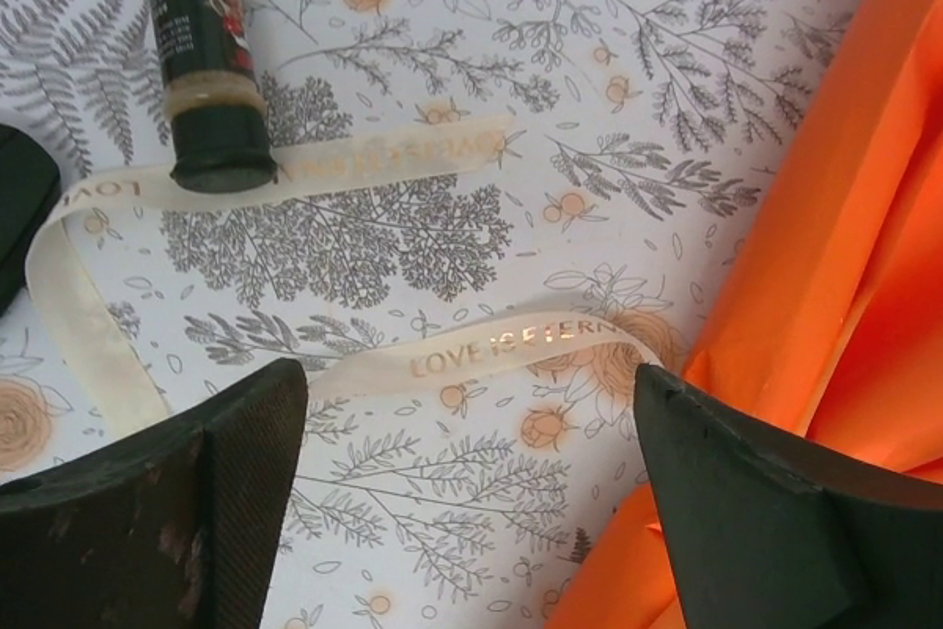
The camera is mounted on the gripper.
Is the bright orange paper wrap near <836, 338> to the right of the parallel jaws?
Yes.
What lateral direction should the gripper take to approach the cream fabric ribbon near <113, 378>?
Left.
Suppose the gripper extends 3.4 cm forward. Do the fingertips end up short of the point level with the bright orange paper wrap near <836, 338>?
Yes.
